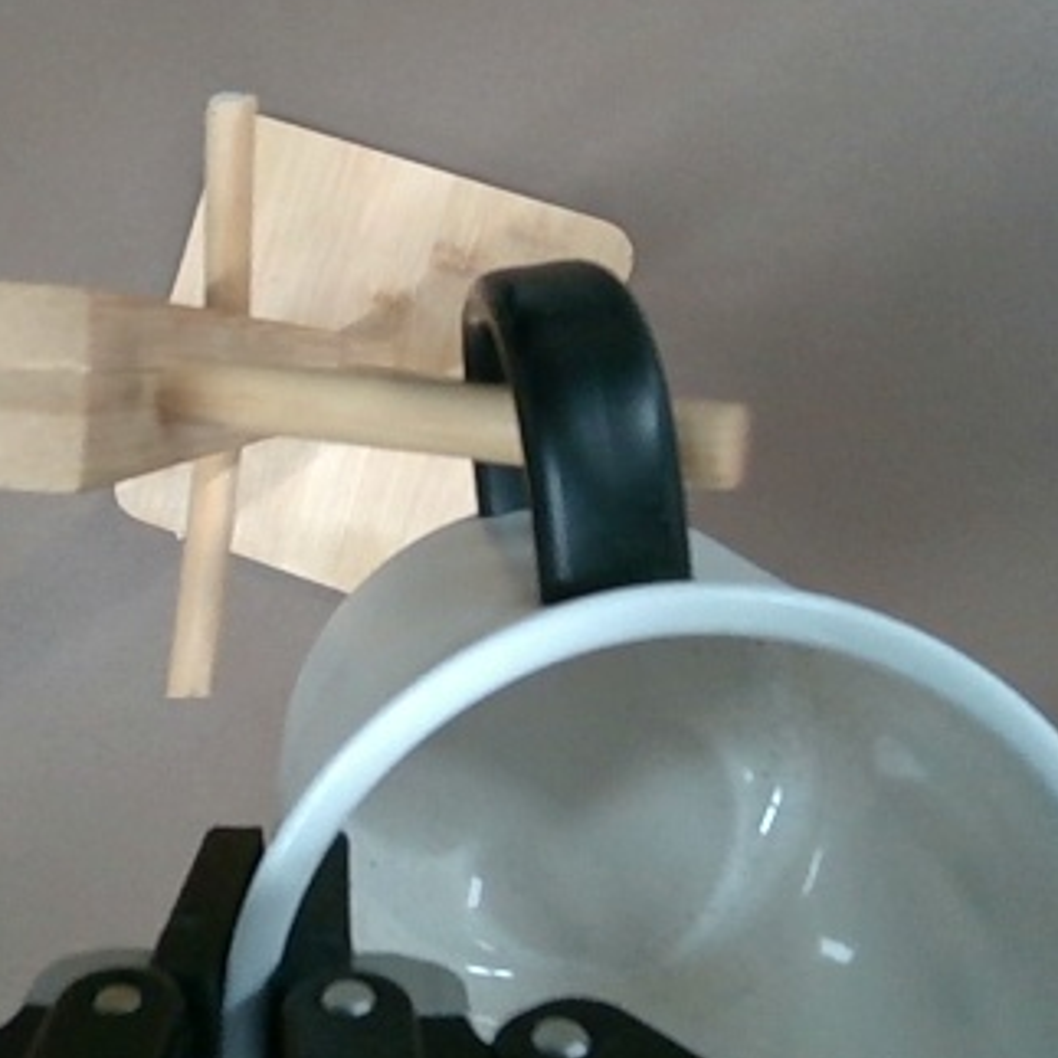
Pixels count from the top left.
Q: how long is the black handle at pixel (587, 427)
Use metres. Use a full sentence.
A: The length of the black handle at pixel (587, 427) is about 0.036 m.
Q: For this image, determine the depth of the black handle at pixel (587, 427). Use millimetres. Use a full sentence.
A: The camera is separated from the black handle at pixel (587, 427) by 130 mm.
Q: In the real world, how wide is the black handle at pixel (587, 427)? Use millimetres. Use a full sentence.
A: The true width of the black handle at pixel (587, 427) is 16 mm.
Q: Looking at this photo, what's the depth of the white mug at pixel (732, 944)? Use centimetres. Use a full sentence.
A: In camera coordinates, the white mug at pixel (732, 944) has a depth of 18.8 cm.
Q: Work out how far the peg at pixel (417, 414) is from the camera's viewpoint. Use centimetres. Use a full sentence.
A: Relative to the camera, the peg at pixel (417, 414) sits at a depth of 16.4 cm.
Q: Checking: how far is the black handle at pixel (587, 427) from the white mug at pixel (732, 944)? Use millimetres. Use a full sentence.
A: The 3D distance between the black handle at pixel (587, 427) and the white mug at pixel (732, 944) comes to 101 mm.
